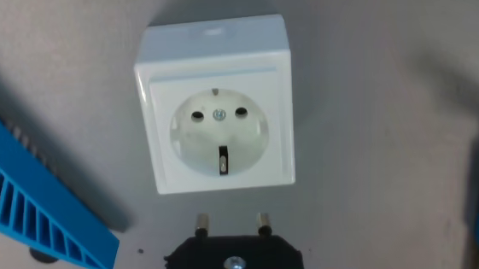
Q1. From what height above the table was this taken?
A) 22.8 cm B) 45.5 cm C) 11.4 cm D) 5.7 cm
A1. A)

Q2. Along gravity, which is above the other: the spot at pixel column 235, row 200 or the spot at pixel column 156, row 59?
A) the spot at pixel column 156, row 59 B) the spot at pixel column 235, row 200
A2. A)

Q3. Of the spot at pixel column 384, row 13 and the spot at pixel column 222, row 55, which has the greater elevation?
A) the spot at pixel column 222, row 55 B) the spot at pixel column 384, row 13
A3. A)

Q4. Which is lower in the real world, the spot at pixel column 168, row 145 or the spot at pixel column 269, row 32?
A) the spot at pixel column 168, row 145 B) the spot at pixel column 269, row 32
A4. B)

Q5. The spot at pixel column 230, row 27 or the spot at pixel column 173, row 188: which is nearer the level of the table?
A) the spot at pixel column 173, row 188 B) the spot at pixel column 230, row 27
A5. B)

